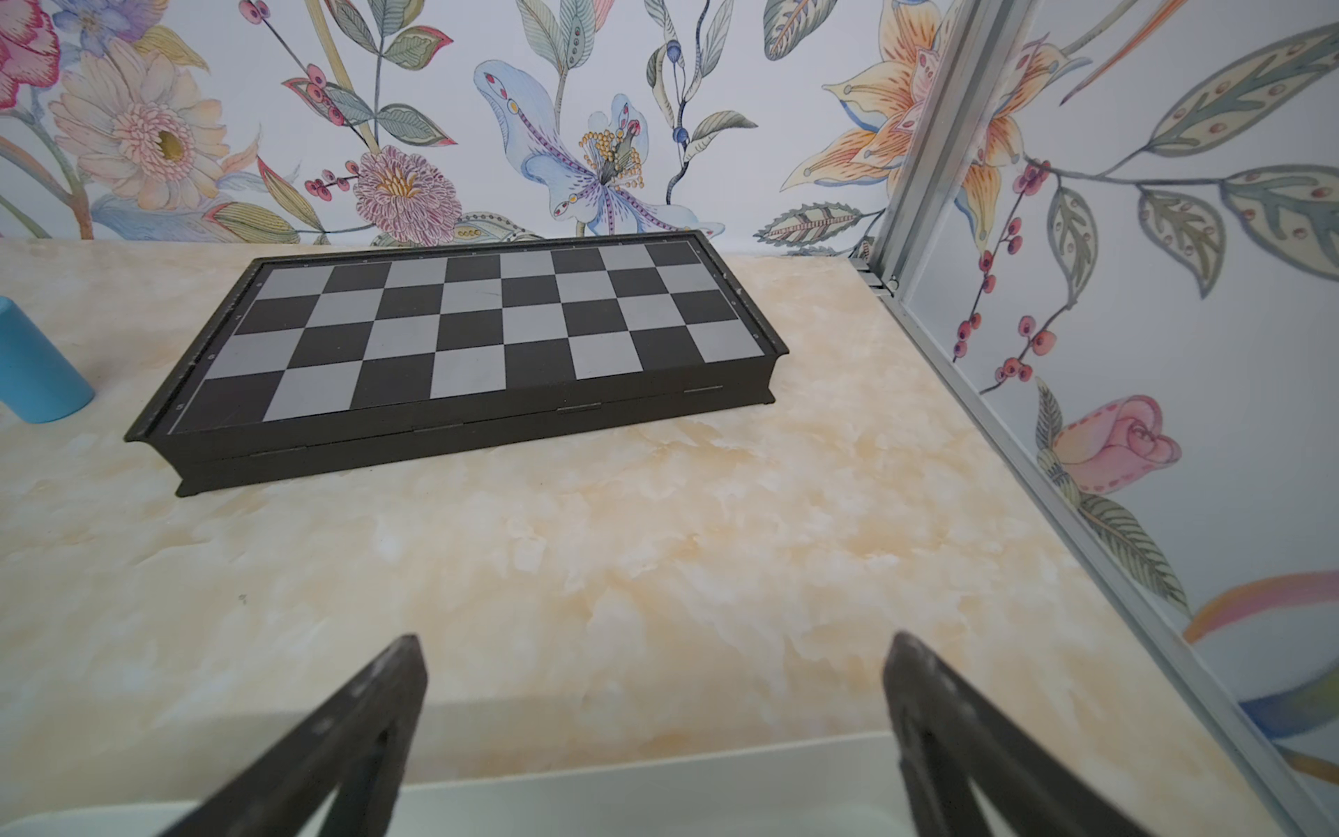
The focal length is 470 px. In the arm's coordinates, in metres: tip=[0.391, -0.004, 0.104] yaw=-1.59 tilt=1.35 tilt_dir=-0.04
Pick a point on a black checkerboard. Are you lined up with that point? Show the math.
Black checkerboard: pixel (379, 333)
Spot straight below the gripper: (644, 786)
Error right in the image ≈ -0.155 m
Error up in the image ≈ 0.185 m
Image right, in the arm's axes = (cos(yaw), sin(yaw)) = (cos(-1.59), sin(-1.59)) = (-0.019, -1.000)
Image up, in the arm's axes = (-sin(yaw), cos(yaw)) = (1.000, -0.019)
Move = error right × image right + error up × image up = -0.155 × (-0.019, -1.000) + 0.185 × (1.000, -0.019) = (0.188, 0.151) m
Goal = tip + move = (0.391, -0.004) + (0.188, 0.151) = (0.579, 0.147) m
Distance to move = √(0.188² + 0.151²) = 0.241 m
Lined up (within 0.02 m)? 0.241 ≥ 0.02, so no
